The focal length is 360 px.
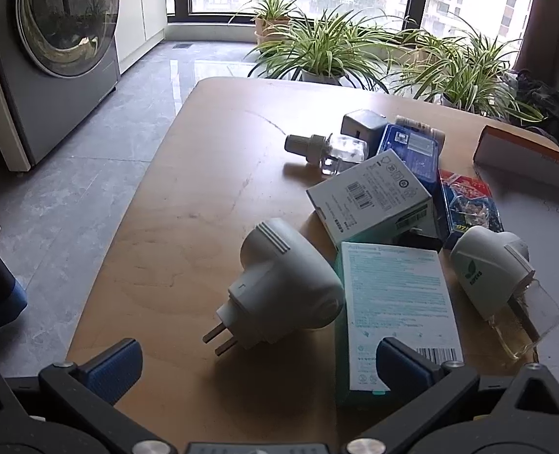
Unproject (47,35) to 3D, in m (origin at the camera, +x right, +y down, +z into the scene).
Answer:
(-0.612, -0.538, 0.737)

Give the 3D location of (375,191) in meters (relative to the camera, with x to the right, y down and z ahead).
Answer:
(0.068, -0.026, 0.253)

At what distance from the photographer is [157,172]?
1.043 ft

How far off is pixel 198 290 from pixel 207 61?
5.071 feet

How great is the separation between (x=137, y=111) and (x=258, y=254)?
45.18 inches

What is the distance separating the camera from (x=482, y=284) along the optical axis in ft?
0.713

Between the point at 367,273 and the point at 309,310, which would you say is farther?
the point at 367,273

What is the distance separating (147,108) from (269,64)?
48.5 cm

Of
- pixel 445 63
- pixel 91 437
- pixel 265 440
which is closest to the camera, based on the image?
pixel 91 437

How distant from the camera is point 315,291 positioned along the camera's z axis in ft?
0.594

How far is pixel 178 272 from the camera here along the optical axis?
24.1 cm

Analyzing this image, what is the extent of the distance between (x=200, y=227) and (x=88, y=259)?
555 millimetres

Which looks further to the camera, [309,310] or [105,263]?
[105,263]

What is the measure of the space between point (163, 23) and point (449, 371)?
202.3cm

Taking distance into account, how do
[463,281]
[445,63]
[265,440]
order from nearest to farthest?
[265,440] → [463,281] → [445,63]

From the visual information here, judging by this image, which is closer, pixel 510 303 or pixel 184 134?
pixel 510 303

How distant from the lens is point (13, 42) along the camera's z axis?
0.643m

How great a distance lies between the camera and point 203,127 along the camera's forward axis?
37.7 cm

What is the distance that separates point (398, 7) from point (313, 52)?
2.965 ft

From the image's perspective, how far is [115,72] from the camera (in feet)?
3.967

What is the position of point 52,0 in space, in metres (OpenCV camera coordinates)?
(-0.605, -0.645, 0.713)

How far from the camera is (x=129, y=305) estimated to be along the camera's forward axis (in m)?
0.219

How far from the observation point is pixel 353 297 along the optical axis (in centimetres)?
20.0
